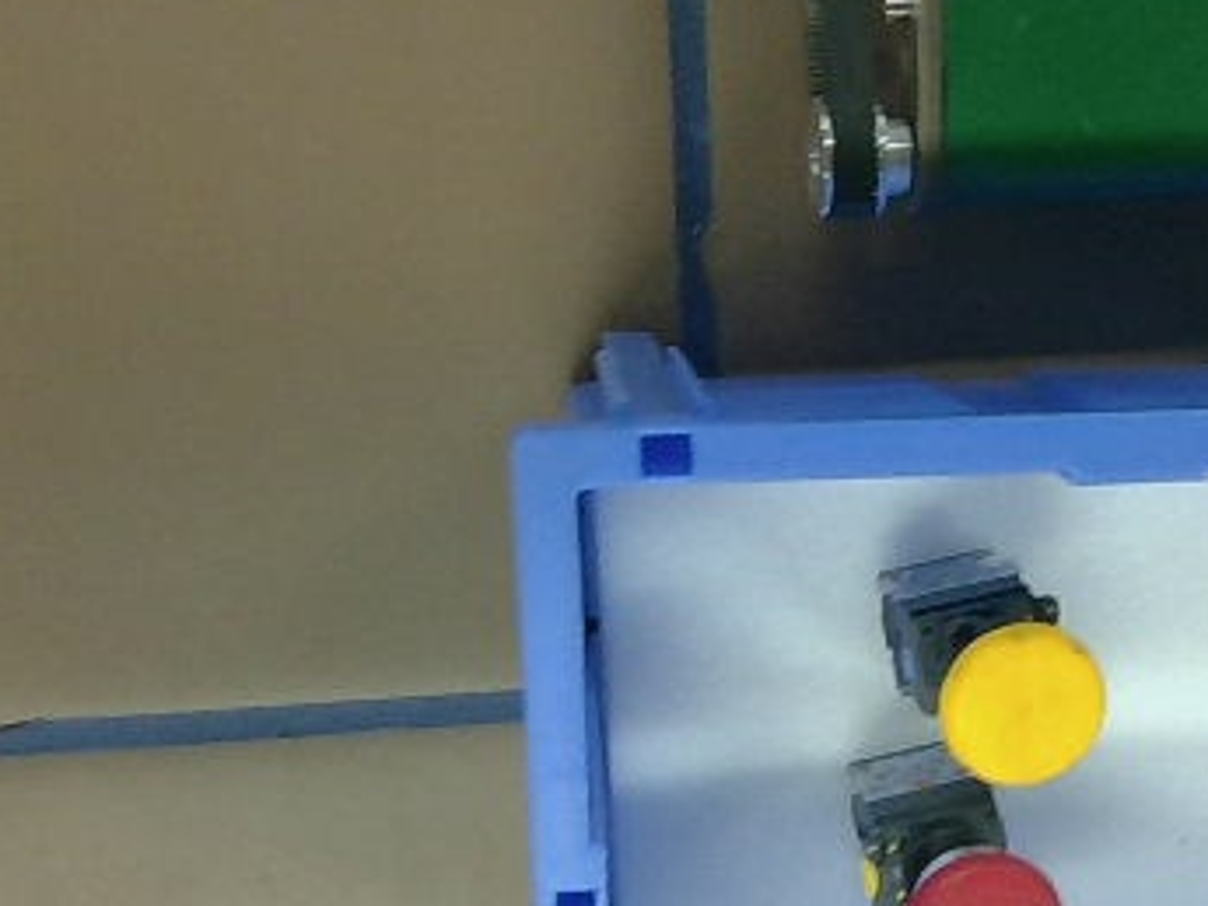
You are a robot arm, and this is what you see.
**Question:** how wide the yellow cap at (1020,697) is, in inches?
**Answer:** roughly 1.5 inches

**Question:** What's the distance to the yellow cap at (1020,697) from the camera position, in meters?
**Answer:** Roughly 0.382 meters from the viewpoint.

